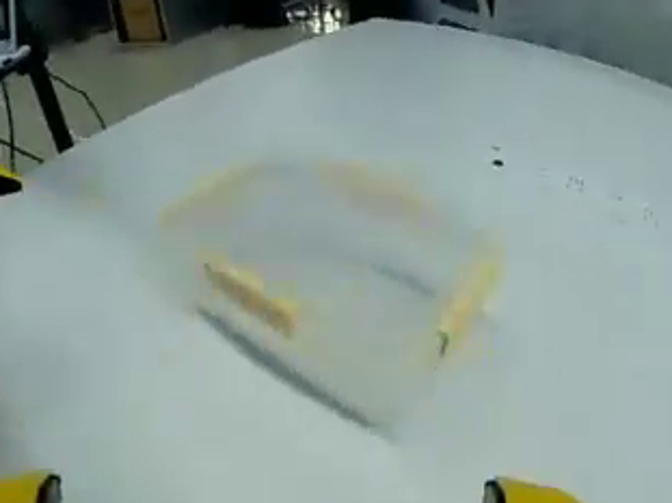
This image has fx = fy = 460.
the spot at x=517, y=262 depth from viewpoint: 321 millimetres.
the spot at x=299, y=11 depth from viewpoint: 4488 millimetres.
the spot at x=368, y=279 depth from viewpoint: 314 millimetres.
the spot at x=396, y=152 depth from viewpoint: 458 millimetres.
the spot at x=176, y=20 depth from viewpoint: 3973 millimetres.
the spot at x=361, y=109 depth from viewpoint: 553 millimetres.
